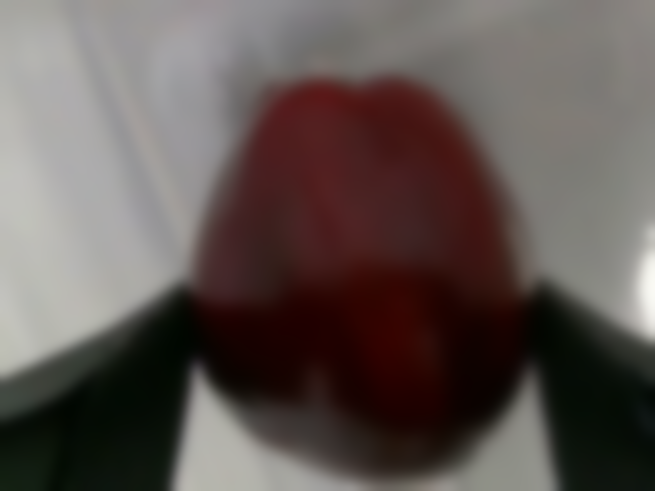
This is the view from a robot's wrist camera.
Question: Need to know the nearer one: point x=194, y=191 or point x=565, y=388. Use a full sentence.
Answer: Between point x=194, y=191 and point x=565, y=388, the one closer to the camera is point x=565, y=388.

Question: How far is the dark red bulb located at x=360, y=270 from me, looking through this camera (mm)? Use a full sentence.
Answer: The dark red bulb located at x=360, y=270 has a depth from the camera of 111 mm.

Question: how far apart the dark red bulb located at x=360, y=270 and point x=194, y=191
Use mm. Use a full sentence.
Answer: Taking depth into account, the dark red bulb located at x=360, y=270 and point x=194, y=191 are 108 mm apart.

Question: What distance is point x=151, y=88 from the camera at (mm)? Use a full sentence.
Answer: Judging by eye, point x=151, y=88 is 200 mm from the camera.

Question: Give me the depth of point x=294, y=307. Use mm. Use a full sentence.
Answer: The camera sees point x=294, y=307 at a depth of 115 mm.

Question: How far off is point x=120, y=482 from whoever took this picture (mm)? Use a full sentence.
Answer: The camera is separated from point x=120, y=482 by 104 mm.

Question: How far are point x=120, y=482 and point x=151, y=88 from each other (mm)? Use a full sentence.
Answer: The distance from point x=120, y=482 to point x=151, y=88 is 133 mm.

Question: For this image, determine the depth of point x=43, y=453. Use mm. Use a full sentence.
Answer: The z-distance from the camera to point x=43, y=453 is 81 mm.

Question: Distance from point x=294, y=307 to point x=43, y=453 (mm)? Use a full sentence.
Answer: The Euclidean distance from point x=43, y=453 to point x=294, y=307 measures 47 mm.

